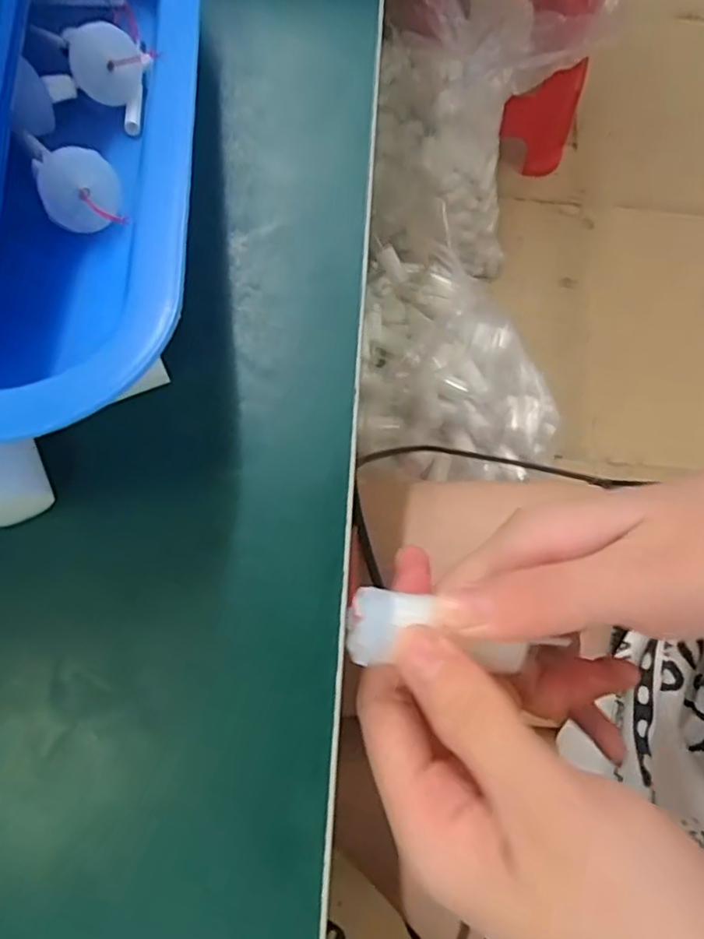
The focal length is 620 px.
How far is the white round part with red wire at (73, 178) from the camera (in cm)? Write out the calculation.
Edges: (22, 133), (124, 222)
True span ~ 3.8 cm
Span in the image = sqrt((124 - 22)**2 + (222 - 133)**2) = 135 px
Distance = focal length * true span / span in the image = 620 * 3.8 / 135 = 17.5 cm
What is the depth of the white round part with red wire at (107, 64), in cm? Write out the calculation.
Edges: (67, 60), (153, 60)
True span ~ 2.6 cm
Span in the image = 153 - 67 = 86 px
Distance = focal length * true span / span in the image = 620 * 2.6 / 86 = 18.7 cm
